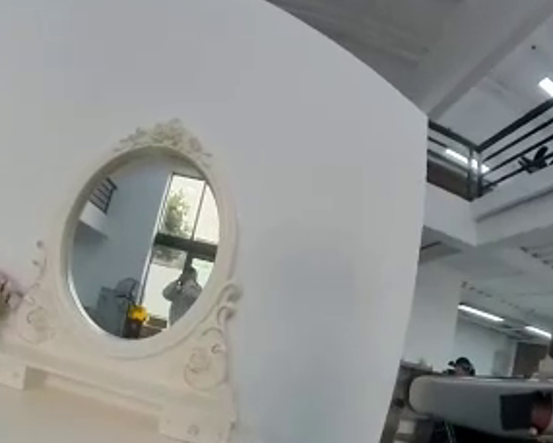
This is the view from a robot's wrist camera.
Question: I'm wondering how far the spot at (443, 389) is from the spot at (470, 424).
(a) 0.012 m
(b) 0.025 m
(c) 0.005 m
Answer: (b)

Question: How far does the spot at (344, 307) lie from the point of view of this shot?
(a) 1.679 m
(b) 0.881 m
Answer: (b)

Question: Which one is closer to the lens, the spot at (76, 113) or the spot at (443, 389), in this image?
(a) the spot at (443, 389)
(b) the spot at (76, 113)
Answer: (a)

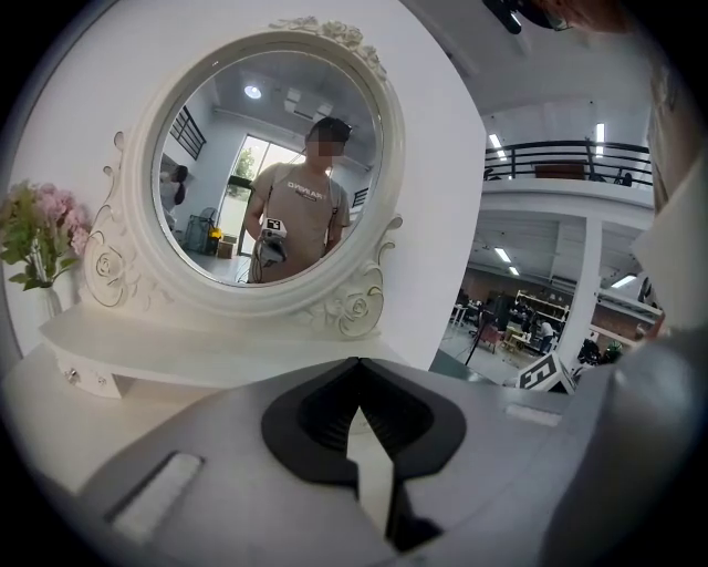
Question: I'm wondering how far the spot at (312, 403) is from the spot at (395, 220).
(a) 0.372 m
(b) 0.714 m
Answer: (a)

Question: How far does the spot at (447, 303) lie from the point of view of this shot?
(a) 0.729 m
(b) 1.477 m
Answer: (a)

Question: Which one is closer to the lens, the spot at (486, 315) or the spot at (312, 403), in this image?
(a) the spot at (486, 315)
(b) the spot at (312, 403)
Answer: (b)

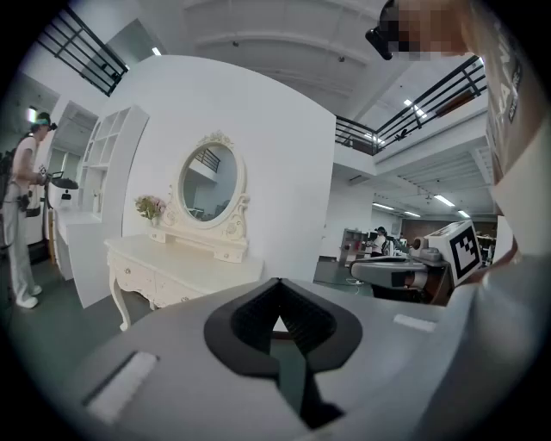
Question: I'm wondering how far the spot at (372, 163) is from the spot at (396, 175).
(a) 0.694 m
(b) 1.466 m
(c) 3.096 m
Answer: (a)

Question: How far does the spot at (372, 163) lie from the point of view of this shot?
(a) 4.109 m
(b) 6.204 m
(c) 9.368 m
(d) 2.721 m
Answer: (d)

Question: Which one is closer to the lens, the spot at (396, 175) or the spot at (307, 117), in this image?
(a) the spot at (396, 175)
(b) the spot at (307, 117)
Answer: (b)

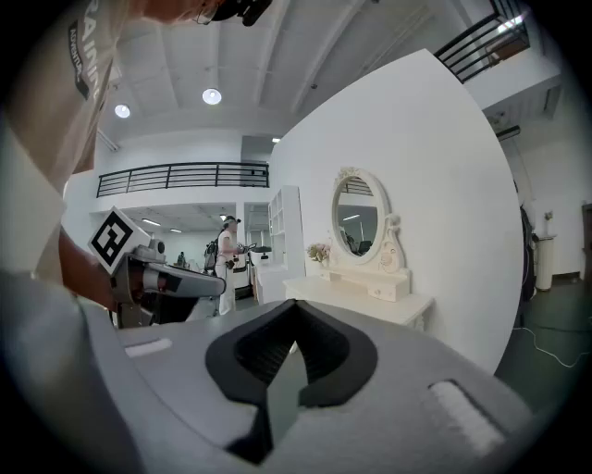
Question: I'm wondering how far the spot at (277, 296) is from the spot at (322, 253).
(a) 3.743 m
(b) 1.792 m
(c) 7.817 m
(d) 0.858 m
Answer: (d)

Question: How far does the spot at (326, 202) lie from the point of view of this shot?
(a) 4.859 m
(b) 2.471 m
(c) 1.256 m
Answer: (c)

Question: Which one is closer to the lens, the spot at (390, 243) or the spot at (277, 296), in this image?
(a) the spot at (390, 243)
(b) the spot at (277, 296)
Answer: (a)

